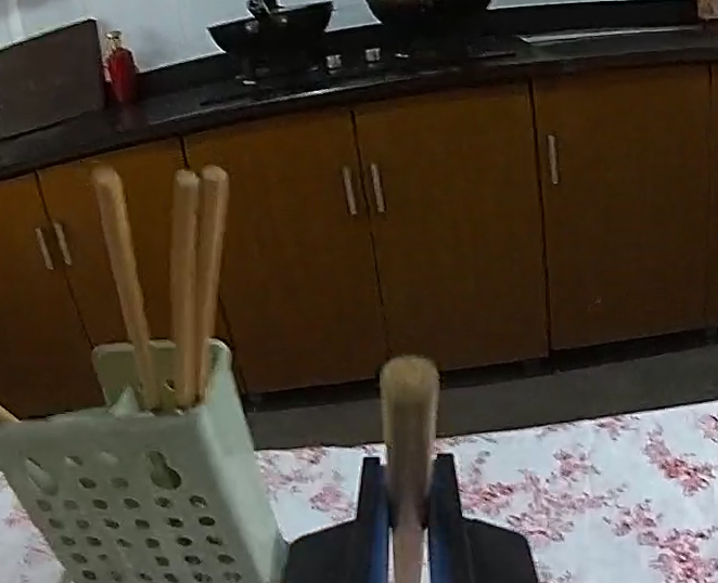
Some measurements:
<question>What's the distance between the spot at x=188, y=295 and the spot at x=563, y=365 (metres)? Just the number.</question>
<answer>1.52</answer>
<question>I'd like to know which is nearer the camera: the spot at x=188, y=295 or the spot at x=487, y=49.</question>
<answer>spot at x=188, y=295</answer>
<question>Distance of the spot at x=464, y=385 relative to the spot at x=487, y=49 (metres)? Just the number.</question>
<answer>0.83</answer>
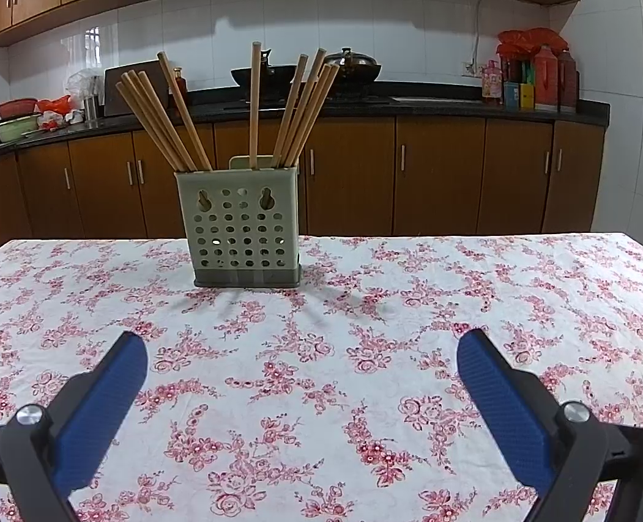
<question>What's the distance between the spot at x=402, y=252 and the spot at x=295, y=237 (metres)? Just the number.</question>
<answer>0.18</answer>
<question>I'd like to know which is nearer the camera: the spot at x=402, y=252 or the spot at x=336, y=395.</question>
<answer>spot at x=336, y=395</answer>
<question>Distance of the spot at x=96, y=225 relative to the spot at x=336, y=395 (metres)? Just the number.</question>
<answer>1.75</answer>
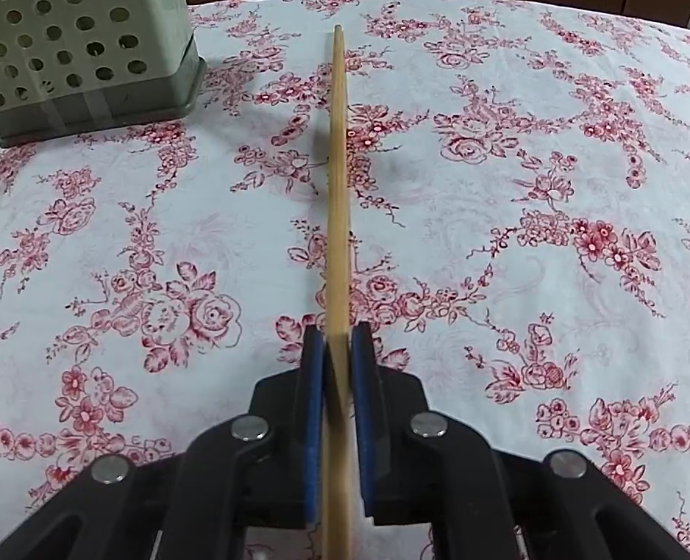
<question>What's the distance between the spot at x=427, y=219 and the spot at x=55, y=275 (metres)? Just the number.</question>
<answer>0.14</answer>
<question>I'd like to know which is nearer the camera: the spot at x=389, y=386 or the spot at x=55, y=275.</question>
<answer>spot at x=389, y=386</answer>
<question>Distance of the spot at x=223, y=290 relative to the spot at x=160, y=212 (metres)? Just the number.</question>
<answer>0.05</answer>
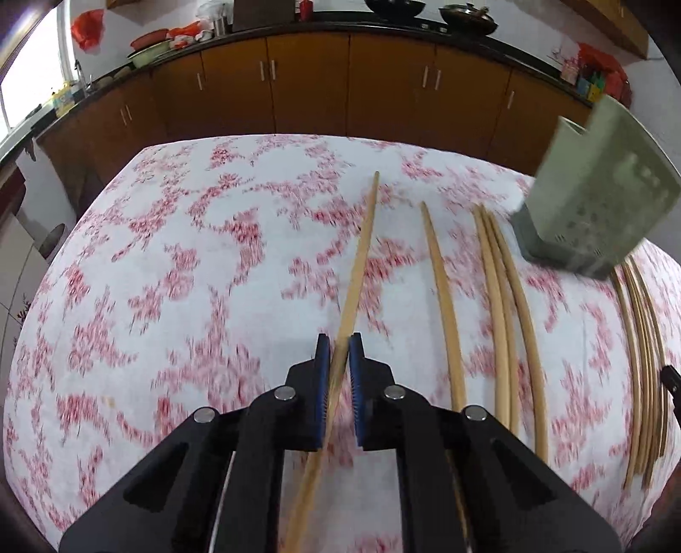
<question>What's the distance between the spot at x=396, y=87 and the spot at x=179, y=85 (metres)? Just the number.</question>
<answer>1.16</answer>
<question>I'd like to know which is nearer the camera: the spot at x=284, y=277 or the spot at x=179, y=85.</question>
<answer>spot at x=284, y=277</answer>
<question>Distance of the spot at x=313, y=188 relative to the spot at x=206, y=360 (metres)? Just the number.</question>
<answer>0.14</answer>
